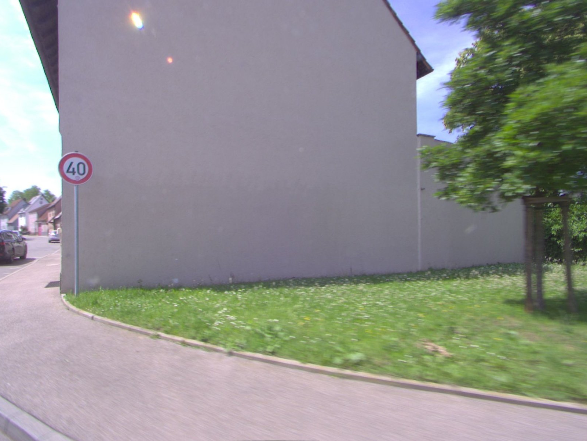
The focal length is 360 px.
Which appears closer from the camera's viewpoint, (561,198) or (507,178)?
(507,178)

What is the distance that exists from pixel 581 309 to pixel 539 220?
1477 millimetres

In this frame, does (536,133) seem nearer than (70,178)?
Yes

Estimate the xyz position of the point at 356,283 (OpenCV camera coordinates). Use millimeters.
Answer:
(1450, 1419, 8486)

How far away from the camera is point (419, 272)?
11852 millimetres

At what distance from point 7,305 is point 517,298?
9.22 m

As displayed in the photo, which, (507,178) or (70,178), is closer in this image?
(507,178)

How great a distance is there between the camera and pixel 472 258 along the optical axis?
13522mm

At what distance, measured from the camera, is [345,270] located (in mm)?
10505

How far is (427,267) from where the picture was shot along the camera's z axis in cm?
1209

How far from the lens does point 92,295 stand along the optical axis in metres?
6.28

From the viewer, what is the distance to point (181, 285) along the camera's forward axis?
8.18 meters

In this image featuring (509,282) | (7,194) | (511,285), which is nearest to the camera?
(511,285)

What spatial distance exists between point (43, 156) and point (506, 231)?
16.0 meters

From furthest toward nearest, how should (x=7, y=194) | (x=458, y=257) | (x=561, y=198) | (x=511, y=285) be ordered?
(x=7, y=194) → (x=458, y=257) → (x=511, y=285) → (x=561, y=198)

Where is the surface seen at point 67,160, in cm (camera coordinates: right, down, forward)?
(-429, -110, 664)

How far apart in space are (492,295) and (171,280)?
656 centimetres

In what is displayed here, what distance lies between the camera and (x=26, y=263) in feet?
50.1

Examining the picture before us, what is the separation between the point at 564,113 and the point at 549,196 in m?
1.61

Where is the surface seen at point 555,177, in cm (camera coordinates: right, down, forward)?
(328, -52, 472)

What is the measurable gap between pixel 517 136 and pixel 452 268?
8869 mm

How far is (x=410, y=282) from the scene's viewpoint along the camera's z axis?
8.86 meters

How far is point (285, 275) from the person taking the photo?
379 inches
